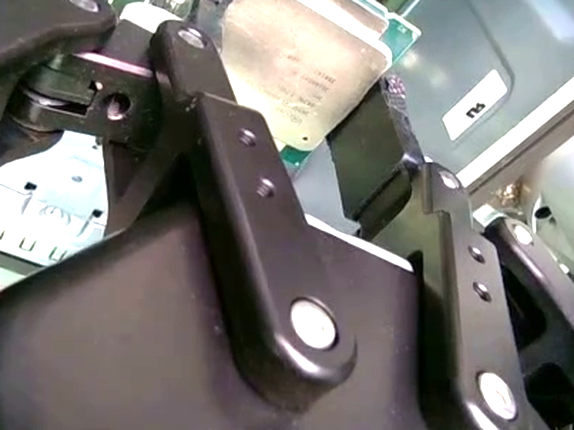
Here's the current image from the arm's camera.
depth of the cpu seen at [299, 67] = 144 mm
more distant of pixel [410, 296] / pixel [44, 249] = Pixel [44, 249]
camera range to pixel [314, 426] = 69 mm
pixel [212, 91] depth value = 100 mm
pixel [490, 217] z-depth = 473 mm
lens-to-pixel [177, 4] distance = 310 mm
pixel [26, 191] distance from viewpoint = 307 mm
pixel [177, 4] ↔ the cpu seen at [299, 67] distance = 196 mm
